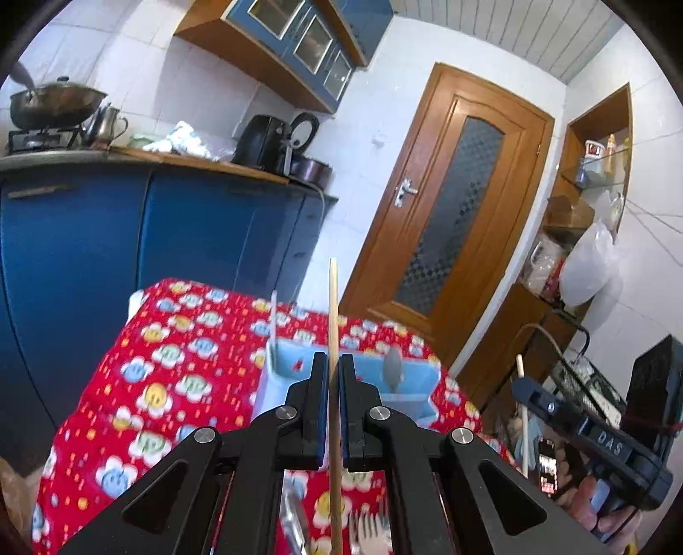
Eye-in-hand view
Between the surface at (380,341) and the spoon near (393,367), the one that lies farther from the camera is the surface at (380,341).
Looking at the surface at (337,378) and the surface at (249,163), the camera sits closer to the surface at (337,378).
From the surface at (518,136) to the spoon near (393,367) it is 172.2 centimetres.
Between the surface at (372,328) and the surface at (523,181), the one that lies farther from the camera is the surface at (523,181).
